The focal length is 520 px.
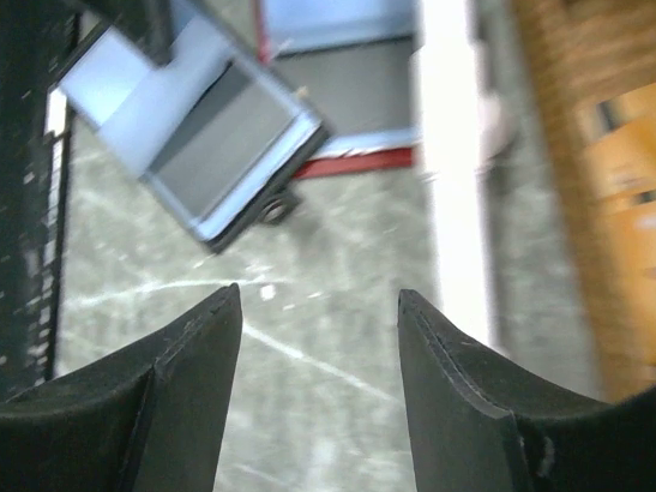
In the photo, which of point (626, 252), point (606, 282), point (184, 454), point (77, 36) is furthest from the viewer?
point (77, 36)

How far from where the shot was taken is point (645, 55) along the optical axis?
0.286 m

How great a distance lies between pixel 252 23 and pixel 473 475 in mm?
309

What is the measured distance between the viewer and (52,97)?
0.335m

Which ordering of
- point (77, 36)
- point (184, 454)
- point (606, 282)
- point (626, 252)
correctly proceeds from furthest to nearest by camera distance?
point (77, 36) > point (626, 252) > point (606, 282) > point (184, 454)

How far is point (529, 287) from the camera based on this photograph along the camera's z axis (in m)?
0.296

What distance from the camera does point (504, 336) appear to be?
298mm

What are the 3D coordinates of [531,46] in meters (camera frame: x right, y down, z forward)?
(0.107, -0.105, 0.268)

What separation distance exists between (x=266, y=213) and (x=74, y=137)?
0.446 ft

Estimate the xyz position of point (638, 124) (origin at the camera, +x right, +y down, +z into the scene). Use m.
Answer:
(0.173, -0.068, 0.284)

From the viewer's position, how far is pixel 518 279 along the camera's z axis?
297mm

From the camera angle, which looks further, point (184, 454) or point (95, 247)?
point (95, 247)

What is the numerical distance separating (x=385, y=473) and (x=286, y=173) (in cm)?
18.5

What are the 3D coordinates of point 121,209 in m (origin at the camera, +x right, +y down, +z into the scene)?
(-0.130, -0.023, 0.329)

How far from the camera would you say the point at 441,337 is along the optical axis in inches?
4.08

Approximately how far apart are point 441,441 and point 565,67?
21.5 cm

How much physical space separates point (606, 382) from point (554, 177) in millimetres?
115

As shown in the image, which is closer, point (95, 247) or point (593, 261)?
point (593, 261)

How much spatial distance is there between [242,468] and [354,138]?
208mm

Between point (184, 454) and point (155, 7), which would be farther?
point (155, 7)

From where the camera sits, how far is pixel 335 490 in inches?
12.19

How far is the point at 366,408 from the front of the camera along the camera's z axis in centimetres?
30.8

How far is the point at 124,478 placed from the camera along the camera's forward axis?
7.0cm
